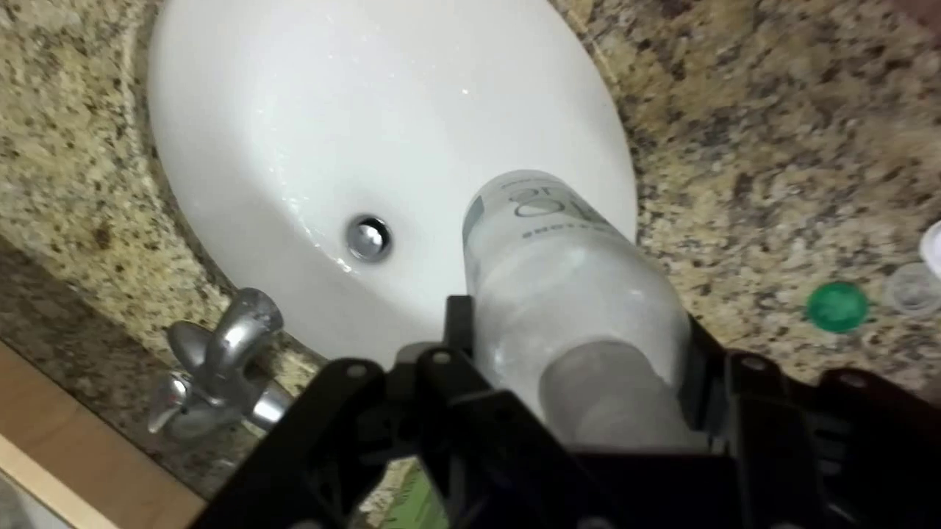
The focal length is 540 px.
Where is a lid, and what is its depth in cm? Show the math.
Location: (838, 306)
Endpoints: (837, 281), (837, 333)
Size in the image = 333 - 281 = 52 px
Physical size: about 3.5 cm
Depth = focal length * physical size / size in the image = 540 * 3.5 / 52 = 36.3 cm
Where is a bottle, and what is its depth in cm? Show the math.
Location: (566, 279)
Endpoints: (473, 325), (682, 304)
Size in the image = sqrt((682 - 473)^2 + (325 - 304)^2) = 210 px
Physical size: about 5.5 cm
Depth = focal length * physical size / size in the image = 540 * 5.5 / 210 = 14.1 cm
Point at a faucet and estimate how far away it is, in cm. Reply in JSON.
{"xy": [221, 360], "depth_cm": 39.7}
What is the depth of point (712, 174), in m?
0.34
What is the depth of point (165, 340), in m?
0.51
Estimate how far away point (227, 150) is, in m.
0.44
